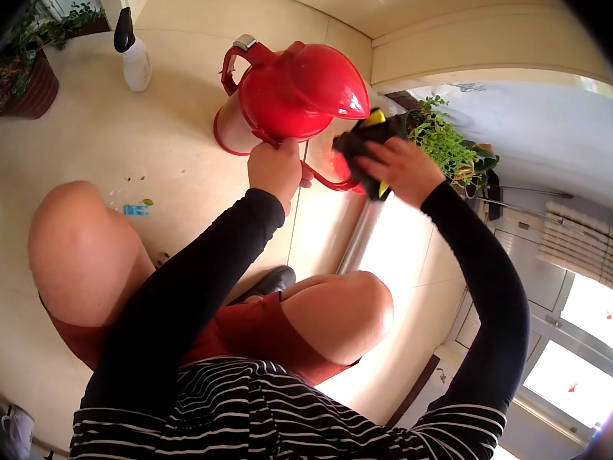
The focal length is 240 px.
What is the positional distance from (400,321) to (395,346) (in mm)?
183

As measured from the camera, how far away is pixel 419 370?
58.89 inches

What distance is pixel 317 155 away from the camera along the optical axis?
67.7cm

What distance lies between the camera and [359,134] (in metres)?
0.370

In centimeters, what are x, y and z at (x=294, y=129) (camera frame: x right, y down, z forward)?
(-1.5, -14.5, 31.8)

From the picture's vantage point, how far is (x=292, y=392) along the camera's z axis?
0.751ft

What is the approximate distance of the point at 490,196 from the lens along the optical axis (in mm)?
1247

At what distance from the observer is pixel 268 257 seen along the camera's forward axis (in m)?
0.690

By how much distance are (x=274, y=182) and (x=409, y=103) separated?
0.780 metres

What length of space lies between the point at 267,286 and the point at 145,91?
0.642 metres

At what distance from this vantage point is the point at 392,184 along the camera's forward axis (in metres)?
0.347

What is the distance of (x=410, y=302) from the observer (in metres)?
1.084

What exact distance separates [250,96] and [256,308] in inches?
14.06

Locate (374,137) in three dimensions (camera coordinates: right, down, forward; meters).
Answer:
(0.115, -0.154, 0.359)

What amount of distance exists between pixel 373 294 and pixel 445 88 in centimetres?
68.4

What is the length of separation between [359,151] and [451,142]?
0.417 metres

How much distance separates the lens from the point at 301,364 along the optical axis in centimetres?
34.2

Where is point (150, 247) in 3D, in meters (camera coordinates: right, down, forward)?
(-0.406, 0.042, 0.515)
